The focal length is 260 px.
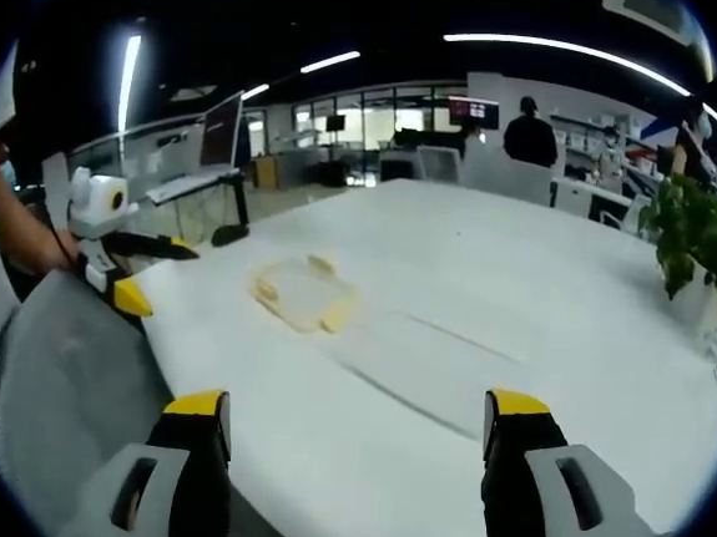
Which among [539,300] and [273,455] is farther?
[539,300]

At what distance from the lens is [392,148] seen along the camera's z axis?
177.83 inches

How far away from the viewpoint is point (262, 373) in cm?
24.8

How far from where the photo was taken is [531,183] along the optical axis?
123.4 centimetres

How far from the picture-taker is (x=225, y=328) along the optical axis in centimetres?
31.0

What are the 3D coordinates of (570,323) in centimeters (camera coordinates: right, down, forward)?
(30.2, 7.8, 28.0)

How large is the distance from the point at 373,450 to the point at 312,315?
7.56 inches

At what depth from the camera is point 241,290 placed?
39.0cm

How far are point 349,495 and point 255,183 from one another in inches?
215.70

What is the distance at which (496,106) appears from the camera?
2620 mm

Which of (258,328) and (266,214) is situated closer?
(258,328)

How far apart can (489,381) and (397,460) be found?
0.403ft

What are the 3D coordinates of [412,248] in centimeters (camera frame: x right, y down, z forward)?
(10.5, -3.9, 50.9)

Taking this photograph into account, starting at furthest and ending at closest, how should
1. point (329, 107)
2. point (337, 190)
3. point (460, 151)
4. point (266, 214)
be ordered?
point (329, 107)
point (337, 190)
point (266, 214)
point (460, 151)

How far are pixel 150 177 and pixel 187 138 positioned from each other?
1.147 metres

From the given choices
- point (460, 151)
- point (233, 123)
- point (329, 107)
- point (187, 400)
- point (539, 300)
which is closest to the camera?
point (187, 400)

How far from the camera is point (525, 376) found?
0.220 metres

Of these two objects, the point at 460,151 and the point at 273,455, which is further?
the point at 460,151

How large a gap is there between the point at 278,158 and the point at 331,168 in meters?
1.042

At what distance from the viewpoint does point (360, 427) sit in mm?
194

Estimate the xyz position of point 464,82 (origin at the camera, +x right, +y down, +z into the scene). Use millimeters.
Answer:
(2144, -3736, 4022)

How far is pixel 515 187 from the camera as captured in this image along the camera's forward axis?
4.497ft

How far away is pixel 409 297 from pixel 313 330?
0.142 m
